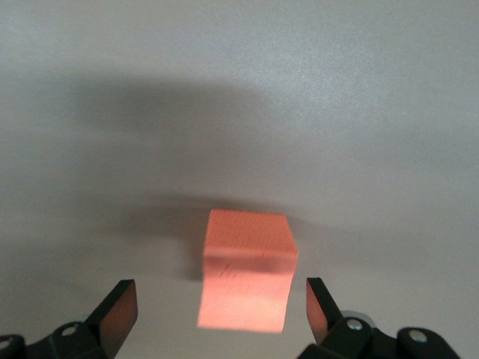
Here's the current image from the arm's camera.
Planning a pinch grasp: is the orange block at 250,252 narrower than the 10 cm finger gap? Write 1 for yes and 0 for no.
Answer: 1
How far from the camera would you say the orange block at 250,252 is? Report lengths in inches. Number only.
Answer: 6.8
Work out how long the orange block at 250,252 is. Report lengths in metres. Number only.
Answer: 0.081
